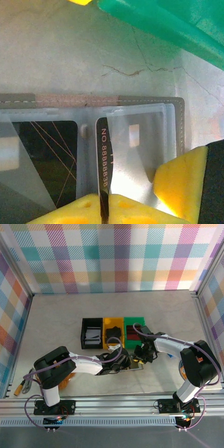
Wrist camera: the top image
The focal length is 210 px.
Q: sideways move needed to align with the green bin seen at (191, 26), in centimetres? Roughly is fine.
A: Should be 3 cm right.
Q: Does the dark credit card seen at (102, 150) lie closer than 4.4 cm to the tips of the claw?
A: Yes.
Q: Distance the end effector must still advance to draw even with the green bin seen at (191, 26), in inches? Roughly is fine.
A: Approximately 1 in.
